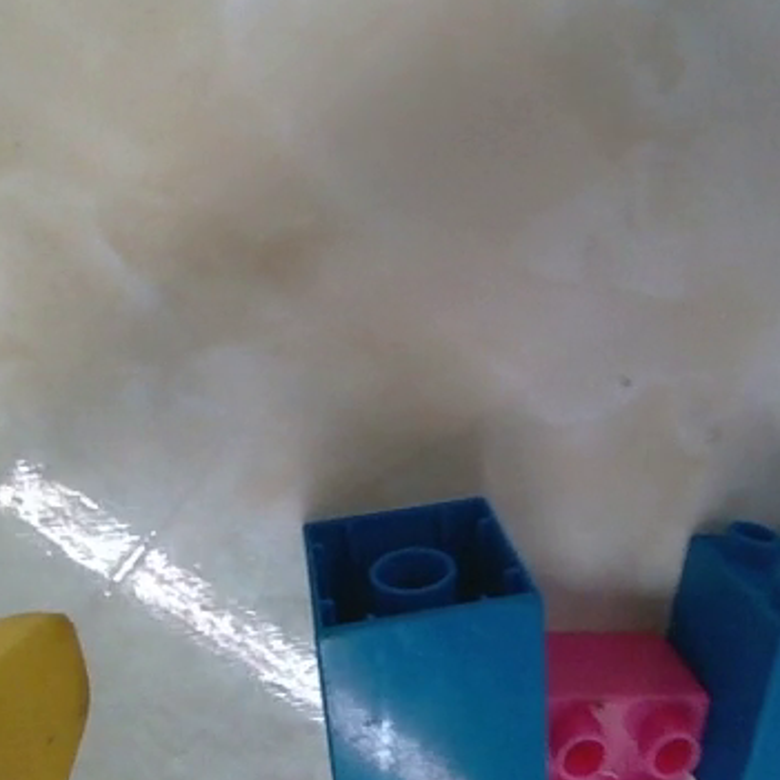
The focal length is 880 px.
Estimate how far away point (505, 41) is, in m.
0.13
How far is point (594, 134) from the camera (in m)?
0.14
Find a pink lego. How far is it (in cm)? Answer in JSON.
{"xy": [625, 703], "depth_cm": 14.5}
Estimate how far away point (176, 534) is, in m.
0.14
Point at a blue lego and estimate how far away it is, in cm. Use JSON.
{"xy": [427, 605], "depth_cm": 12.4}
